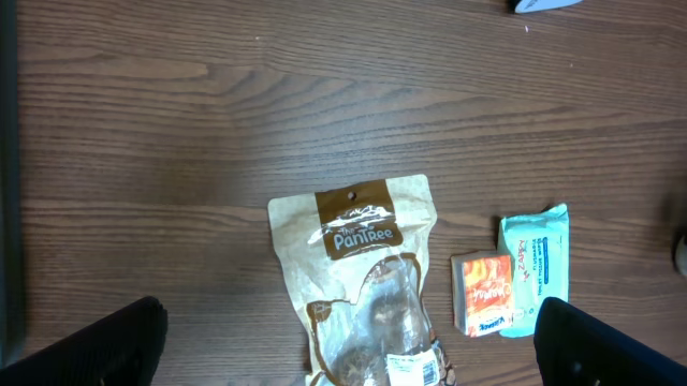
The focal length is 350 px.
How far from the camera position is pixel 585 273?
38.7cm

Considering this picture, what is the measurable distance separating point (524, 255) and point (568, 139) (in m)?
0.139

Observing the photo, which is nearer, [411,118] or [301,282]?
[301,282]

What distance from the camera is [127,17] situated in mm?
286

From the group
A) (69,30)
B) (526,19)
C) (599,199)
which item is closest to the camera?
(69,30)

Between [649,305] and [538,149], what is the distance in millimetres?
240

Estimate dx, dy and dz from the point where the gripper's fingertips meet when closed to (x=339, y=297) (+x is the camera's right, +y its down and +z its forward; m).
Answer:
(-0.003, 0.060, 0.219)

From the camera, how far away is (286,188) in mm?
317

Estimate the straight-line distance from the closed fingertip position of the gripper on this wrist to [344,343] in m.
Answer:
0.251

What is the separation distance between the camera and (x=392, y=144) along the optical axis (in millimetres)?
335

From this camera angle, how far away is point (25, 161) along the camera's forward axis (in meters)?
0.276

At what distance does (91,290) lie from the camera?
0.290 m

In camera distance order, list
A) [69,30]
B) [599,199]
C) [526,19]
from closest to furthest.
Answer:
[69,30] → [526,19] → [599,199]

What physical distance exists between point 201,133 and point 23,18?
0.513 feet

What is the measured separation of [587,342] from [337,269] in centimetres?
24.2

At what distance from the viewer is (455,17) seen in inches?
13.47

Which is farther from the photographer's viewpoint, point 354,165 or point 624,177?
point 624,177

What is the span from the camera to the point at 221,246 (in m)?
0.309

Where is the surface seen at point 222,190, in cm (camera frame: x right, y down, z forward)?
(-10.7, -0.3, 30.7)

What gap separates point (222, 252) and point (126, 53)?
7.31 inches

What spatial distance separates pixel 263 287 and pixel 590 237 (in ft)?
1.172

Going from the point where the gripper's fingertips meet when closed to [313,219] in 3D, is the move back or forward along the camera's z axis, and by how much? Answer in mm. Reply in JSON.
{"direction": "forward", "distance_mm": 214}

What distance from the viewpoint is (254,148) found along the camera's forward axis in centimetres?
31.0

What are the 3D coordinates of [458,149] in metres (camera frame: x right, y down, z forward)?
(0.114, -0.044, 0.349)

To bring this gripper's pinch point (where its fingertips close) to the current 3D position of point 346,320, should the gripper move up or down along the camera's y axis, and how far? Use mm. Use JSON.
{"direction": "down", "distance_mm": 83}

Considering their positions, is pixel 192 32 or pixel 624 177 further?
pixel 624 177

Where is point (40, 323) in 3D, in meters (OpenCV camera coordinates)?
(-0.250, 0.107, 0.284)
